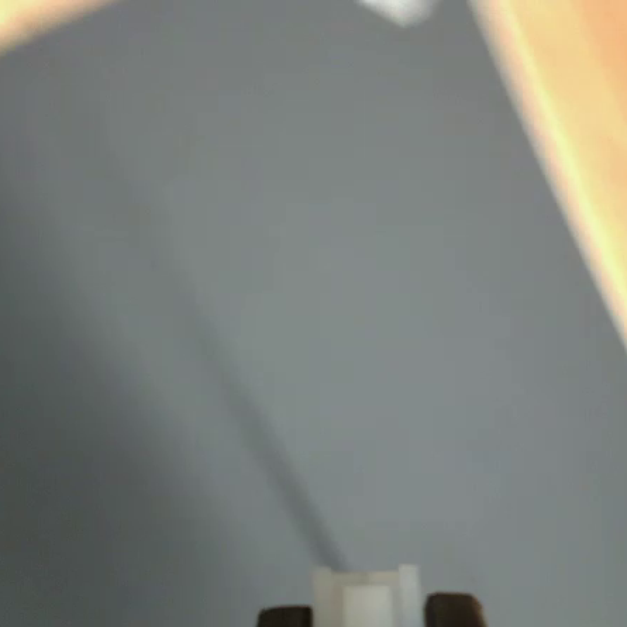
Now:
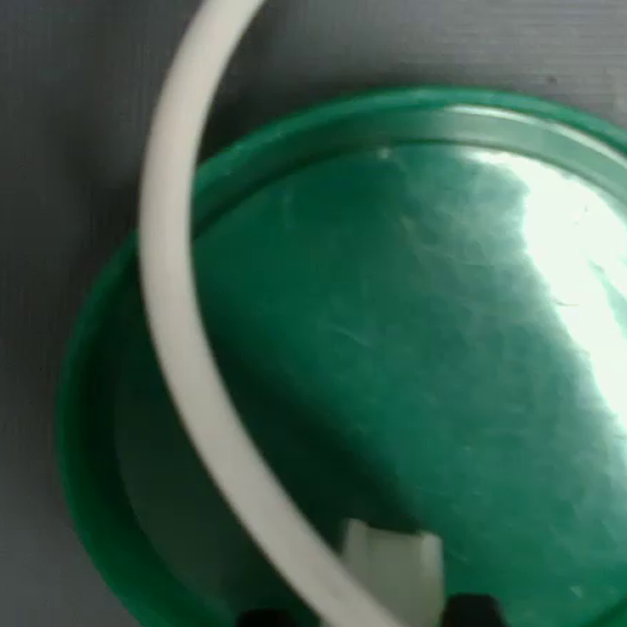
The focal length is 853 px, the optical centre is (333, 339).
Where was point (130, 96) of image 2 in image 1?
out of view
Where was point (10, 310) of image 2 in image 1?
out of view
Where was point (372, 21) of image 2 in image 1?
out of view
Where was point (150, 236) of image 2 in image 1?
out of view
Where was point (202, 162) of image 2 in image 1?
out of view
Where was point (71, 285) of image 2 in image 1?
out of view
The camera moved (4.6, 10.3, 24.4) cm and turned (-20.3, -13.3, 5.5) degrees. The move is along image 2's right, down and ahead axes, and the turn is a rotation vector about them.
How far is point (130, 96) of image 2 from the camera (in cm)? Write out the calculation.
In image 1: out of view, so can't triangulate
Depth: about 9.9 cm
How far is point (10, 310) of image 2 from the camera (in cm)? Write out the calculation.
In image 1: out of view, so can't triangulate
Depth: about 10.9 cm
